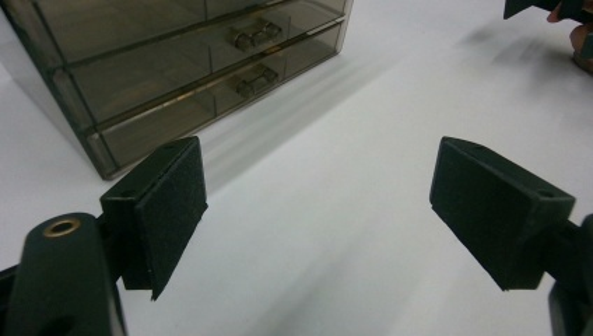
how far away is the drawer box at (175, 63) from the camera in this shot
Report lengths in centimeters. about 16.5 cm
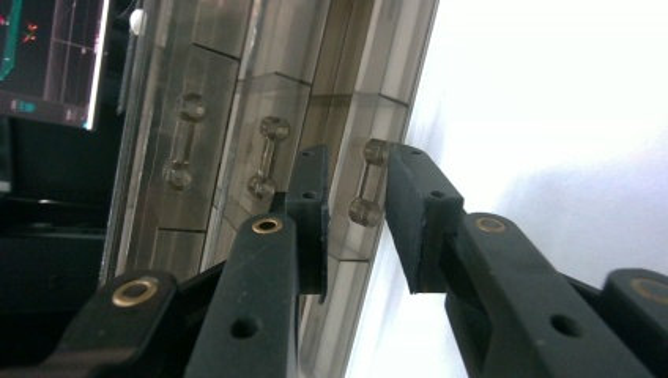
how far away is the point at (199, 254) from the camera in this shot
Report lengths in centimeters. about 14.3 cm
